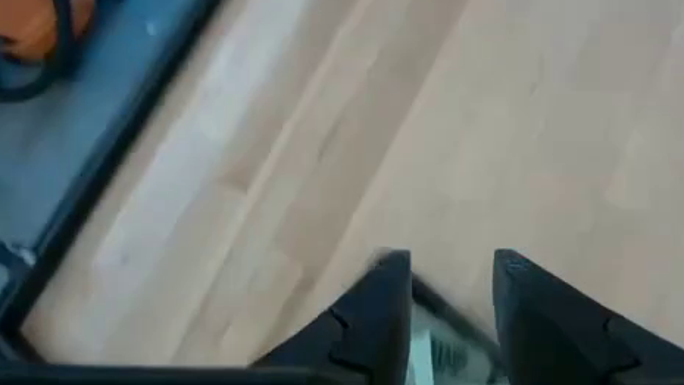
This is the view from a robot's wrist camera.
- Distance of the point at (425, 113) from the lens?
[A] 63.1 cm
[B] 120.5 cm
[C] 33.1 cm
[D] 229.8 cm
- C
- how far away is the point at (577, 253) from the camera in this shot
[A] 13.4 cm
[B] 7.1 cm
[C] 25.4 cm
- C
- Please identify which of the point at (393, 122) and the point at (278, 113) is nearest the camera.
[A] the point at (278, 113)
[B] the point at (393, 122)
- B
